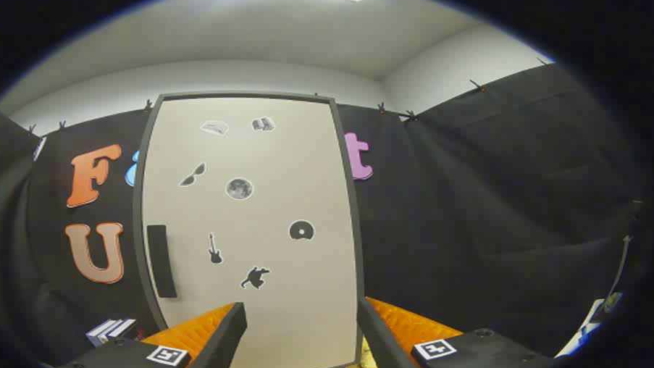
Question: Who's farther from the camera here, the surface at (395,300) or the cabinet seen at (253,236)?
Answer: It's the surface at (395,300).

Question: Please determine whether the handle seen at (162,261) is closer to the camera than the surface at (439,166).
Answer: Yes

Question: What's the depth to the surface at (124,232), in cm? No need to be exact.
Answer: 67 centimetres from the camera.

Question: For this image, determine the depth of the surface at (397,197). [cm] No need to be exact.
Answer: It's about 124 centimetres away.

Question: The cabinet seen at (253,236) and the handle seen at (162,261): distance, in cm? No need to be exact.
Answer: The distance is about 16 centimetres.

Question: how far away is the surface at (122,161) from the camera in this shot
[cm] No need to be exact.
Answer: It's roughly 73 centimetres from the lens.

